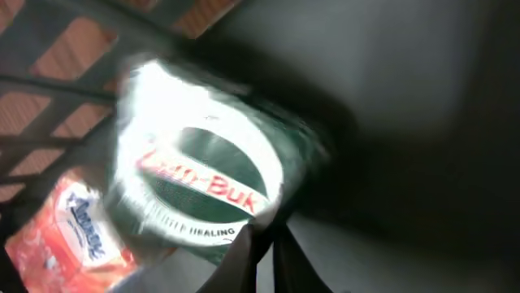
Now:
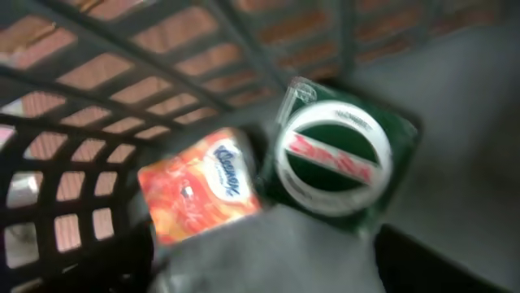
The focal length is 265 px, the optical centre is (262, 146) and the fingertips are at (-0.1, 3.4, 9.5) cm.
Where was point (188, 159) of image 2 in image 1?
[42, 221]
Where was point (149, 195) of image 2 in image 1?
[21, 273]
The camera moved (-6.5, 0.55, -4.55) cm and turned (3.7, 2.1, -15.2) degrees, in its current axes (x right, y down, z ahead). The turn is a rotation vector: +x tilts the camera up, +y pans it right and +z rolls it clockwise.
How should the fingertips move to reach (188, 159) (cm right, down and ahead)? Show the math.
Same point in image 1: (42, 221)
Lens distortion: small
With the camera's turn undone = (42, 221) rotated by (-3.7, -2.1, 15.2) degrees = (7, 177)
Parallax in x = 7 - 188 = -181 px
Pixels from centre = 7 - 262 = -255 px
Depth = (focal length × move right - pixels from centre × move ahead) / parallax = (265 × (-6.5) - (-255) × (-4.55)) / (-181) = (-1722.5 - 1160.25) / (-181) = -2882.75 / (-181) = 15.9 cm
Right of the camera = (x - centre x) × depth / focal length = (188 - 262) × 15.9 / 265 = -4.4 cm
Down from the camera = (y - centre y) × depth / focal length = (159 - 146) × 15.9 / 265 = 0.8 cm
Offset = (right, down, depth) - fingertips = (-4.4, 0.8, 15.9) - (-0.1, 3.4, 9.5) = (-4.3, -2.6, 6.4) cm
Between the fingers? no
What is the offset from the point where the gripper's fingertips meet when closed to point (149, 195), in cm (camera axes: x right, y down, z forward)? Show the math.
Same point in image 1: (21, 273)
Lens distortion: small
With the camera's turn undone = (21, 273) rotated by (-3.7, -2.1, 15.2) degrees = (-33, 225)
Parallax in x = -33 - 149 = -182 px
Pixels from centre = -33 - 262 = -295 px
Depth = (focal length × move right - pixels from centre × move ahead) / parallax = (265 × (-6.5) - (-295) × (-4.55)) / (-182) = (-1722.5 - 1342.25) / (-182) = -3064.75 / (-182) = 16.8 cm
Right of the camera = (x - centre x) × depth / focal length = (149 - 262) × 16.8 / 265 = -7.2 cm
Down from the camera = (y - centre y) × depth / focal length = (195 - 146) × 16.8 / 265 = 3.1 cm
Offset = (right, down, depth) - fingertips = (-7.2, 3.1, 16.8) - (-0.1, 3.4, 9.5) = (-7.1, -0.3, 7.3) cm
Between the fingers? no
